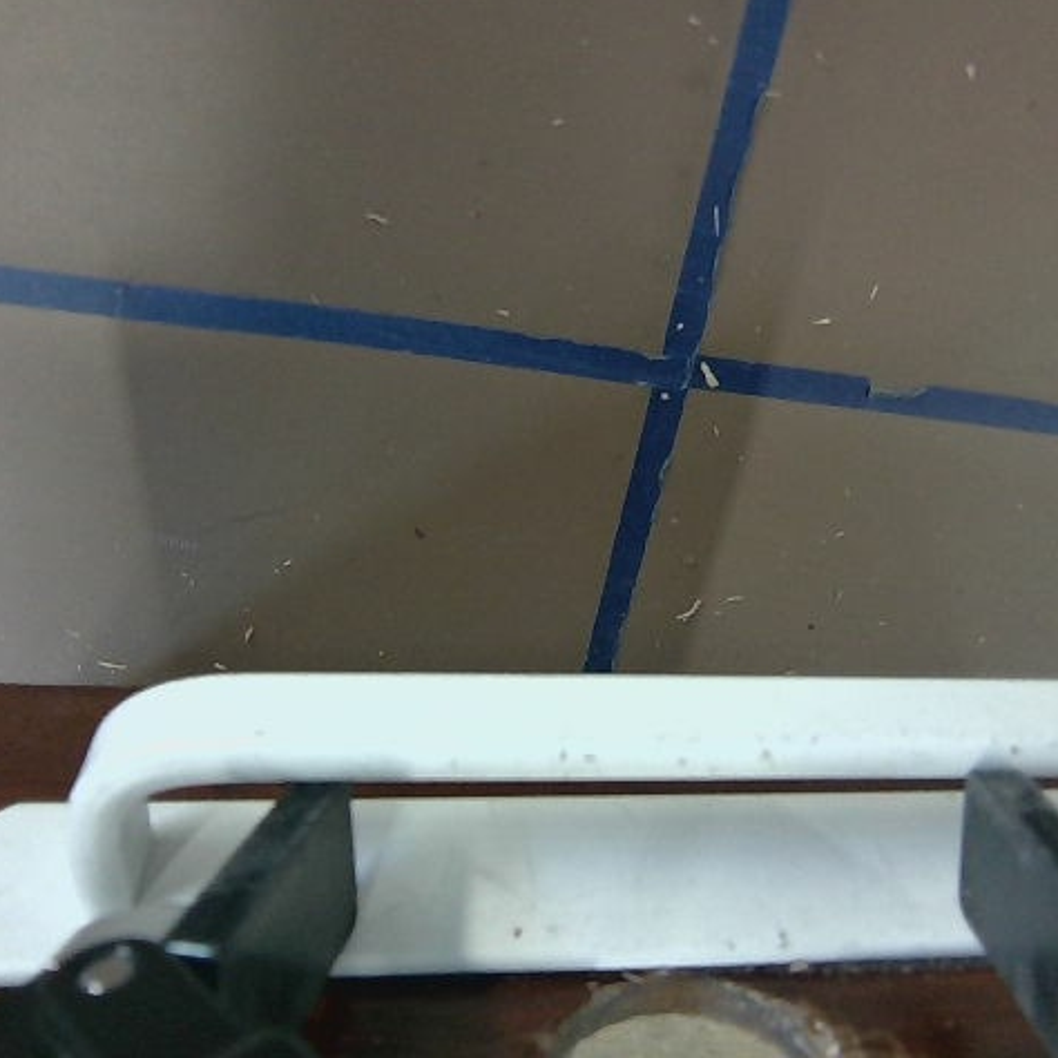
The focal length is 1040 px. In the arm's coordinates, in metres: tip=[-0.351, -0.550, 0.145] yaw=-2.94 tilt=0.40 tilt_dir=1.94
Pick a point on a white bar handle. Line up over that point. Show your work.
White bar handle: pixel (217, 728)
Spot straight below the gripper: (589, 370)
Error right in the picture: about -0.058 m
Error up in the picture: about 0.024 m, after correcting for the viewing angle (in raw pixels, the point is below the landing spot)
Picture right, in the arm's axes = (cos(yaw), sin(yaw)) = (cos(-2.94), sin(-2.94)) = (-0.980, -0.200)
Picture up, in the arm's axes = (-sin(yaw), cos(yaw)) = (0.200, -0.980)
Move = error right * picture right + error up * picture up = -0.058 * (-0.980, -0.200) + 0.024 * (0.200, -0.980) = (0.062, -0.012) m
Goal = tip + move = (-0.351, -0.550) + (0.062, -0.012) = (-0.289, -0.562) m
Length of the move = sqrt(0.062^2 + (-0.012)^2) = 0.063 m
Lined up before the move (within 0.02 m)? 0.063 >= 0.02, so no
